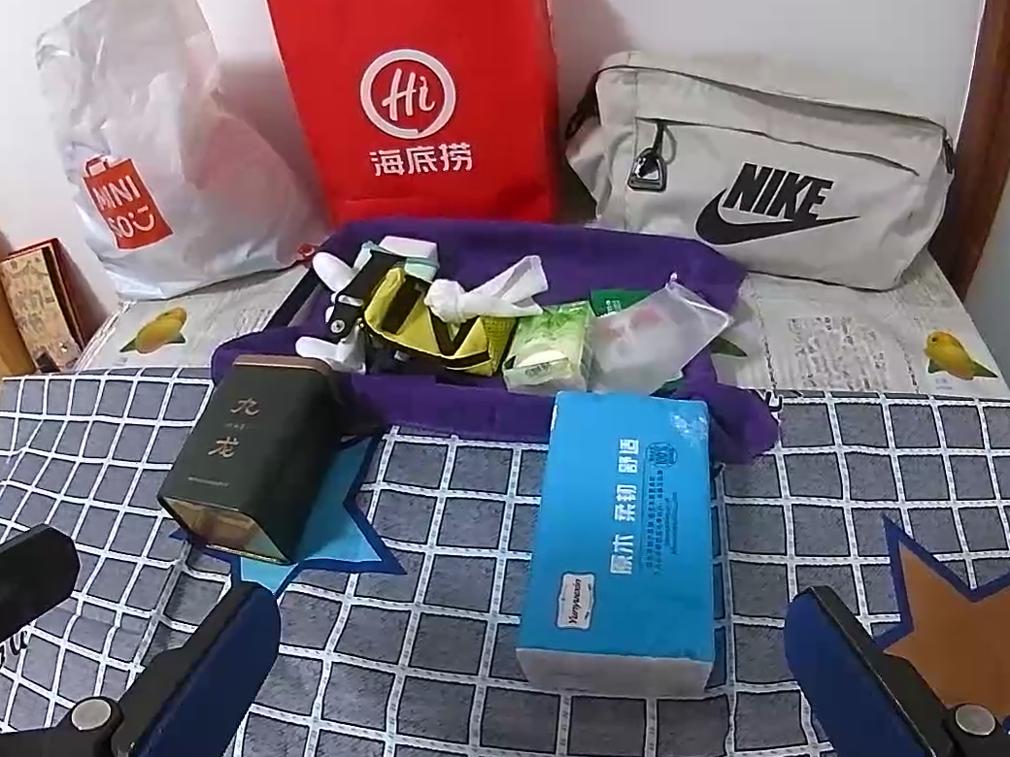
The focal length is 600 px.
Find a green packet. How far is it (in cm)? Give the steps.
Location: (550, 358)
Opposite edges: (511, 344), (588, 349)
Apparent span = sqrt((588 - 511)^2 + (349 - 344)^2) = 77 px
Physical span: about 5.4 cm
Depth = focal length * physical span / apparent span = 600 * 5.4 / 77 = 42.1 cm
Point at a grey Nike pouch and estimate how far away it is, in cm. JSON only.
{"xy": [792, 183], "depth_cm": 44.3}
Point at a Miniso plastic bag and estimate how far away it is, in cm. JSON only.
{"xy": [183, 196], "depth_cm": 44.1}
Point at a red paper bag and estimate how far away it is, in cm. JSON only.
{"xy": [420, 69], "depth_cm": 43.4}
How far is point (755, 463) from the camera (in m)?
0.364
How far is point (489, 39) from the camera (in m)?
0.412
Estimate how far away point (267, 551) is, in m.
0.336
